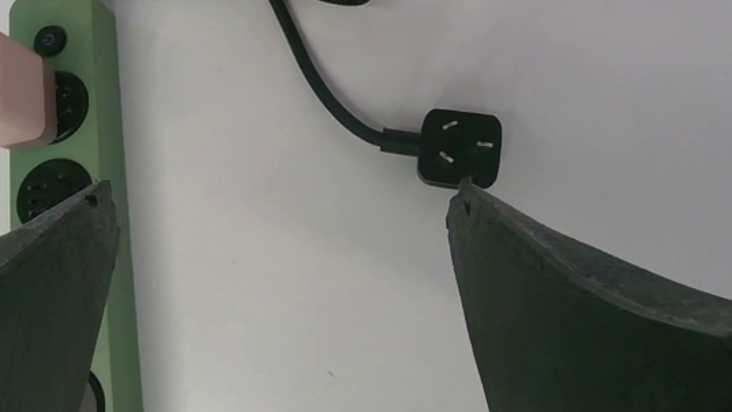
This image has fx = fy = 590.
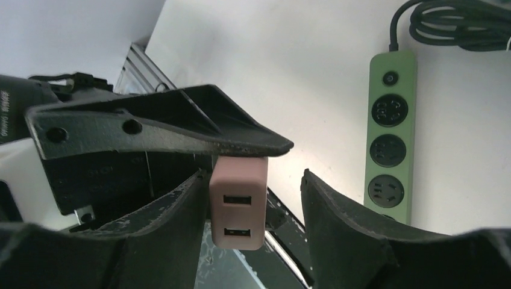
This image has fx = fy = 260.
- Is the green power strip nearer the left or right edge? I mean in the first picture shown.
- left
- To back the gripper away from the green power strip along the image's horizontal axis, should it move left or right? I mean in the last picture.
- left
